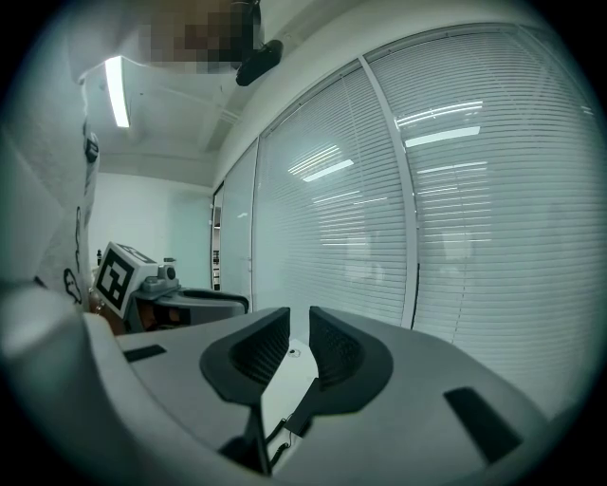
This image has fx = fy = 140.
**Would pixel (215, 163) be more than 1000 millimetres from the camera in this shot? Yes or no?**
Yes.

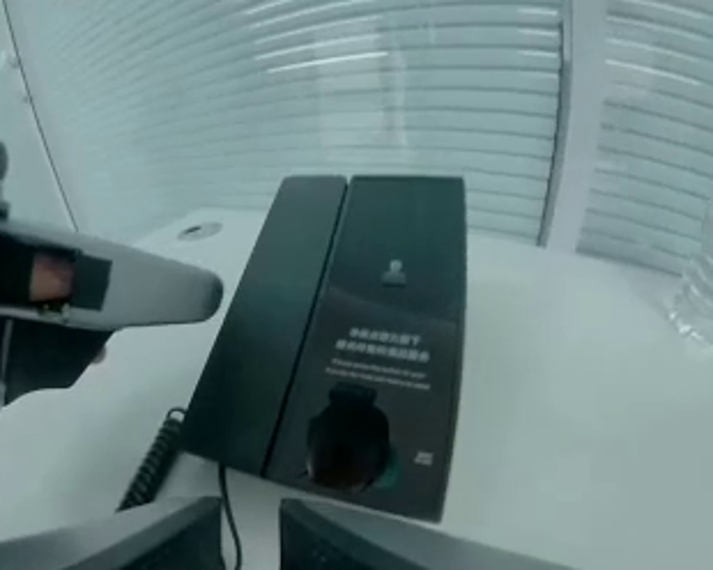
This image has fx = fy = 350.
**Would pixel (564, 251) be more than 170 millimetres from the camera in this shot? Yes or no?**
Yes.

